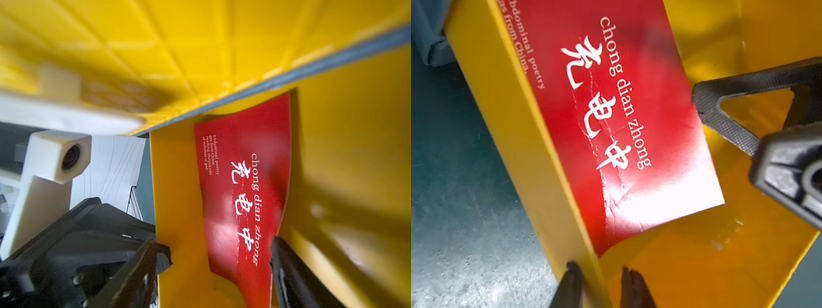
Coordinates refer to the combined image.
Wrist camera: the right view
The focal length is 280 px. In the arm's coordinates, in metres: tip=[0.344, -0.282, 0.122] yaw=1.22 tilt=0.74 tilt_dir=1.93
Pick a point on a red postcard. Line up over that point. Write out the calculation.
Red postcard: at (599, 79)
Going straight down, the gripper lands at: (605, 289)
Offset right in the picture ≈ 0.009 m (measured in the arm's xy plane; from this camera angle, the point appears left of the landing spot)
Offset up in the picture ≈ 0.068 m
Picture right, in the arm's axes = (cos(yaw), sin(yaw)) = (cos(1.22), sin(1.22)) = (0.344, 0.939)
Picture up, in the arm's axes = (-sin(yaw), cos(yaw)) = (-0.939, 0.344)
Move = offset right × picture right + offset up × picture up = 0.009 × (0.344, 0.939) + 0.068 × (-0.939, 0.344) = (-0.061, 0.032) m
Target = tip + move = (0.344, -0.282) + (-0.061, 0.032) = (0.283, -0.250) m
Length of the move = √((-0.061)² + 0.032²) = 0.069 m
Already lined up (within 0.02 m)? 0.069 ≥ 0.02, so no
